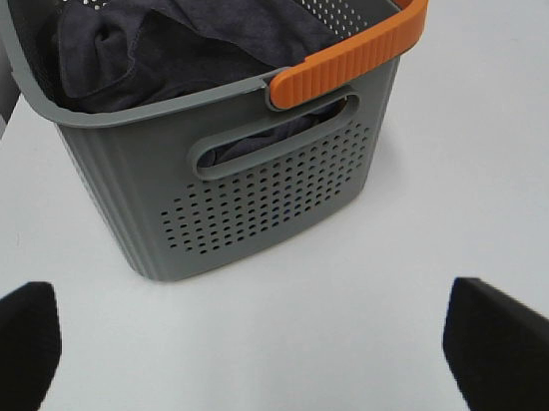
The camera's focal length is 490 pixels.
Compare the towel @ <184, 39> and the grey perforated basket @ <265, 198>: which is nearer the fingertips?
grey perforated basket

